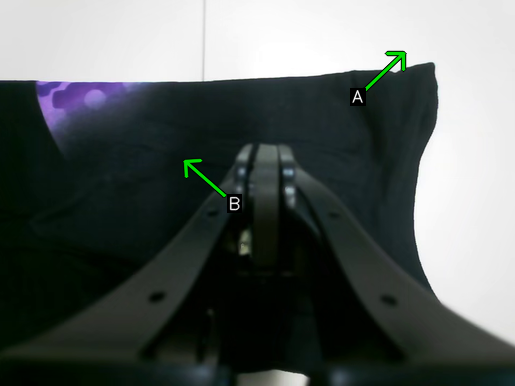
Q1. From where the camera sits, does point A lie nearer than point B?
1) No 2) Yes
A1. 1) No

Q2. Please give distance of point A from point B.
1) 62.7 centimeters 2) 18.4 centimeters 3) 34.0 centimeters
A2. 2) 18.4 centimeters

